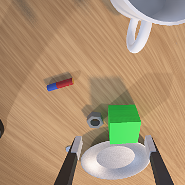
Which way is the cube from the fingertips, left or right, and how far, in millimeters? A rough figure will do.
Right by 15 mm
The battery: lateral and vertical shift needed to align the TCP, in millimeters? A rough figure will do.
Left by 79 mm, up by 34 mm
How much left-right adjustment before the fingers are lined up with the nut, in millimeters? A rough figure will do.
Left by 31 mm
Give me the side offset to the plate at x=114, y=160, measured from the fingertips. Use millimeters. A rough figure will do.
Right by 5 mm
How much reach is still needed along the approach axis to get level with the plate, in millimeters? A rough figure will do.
123 mm
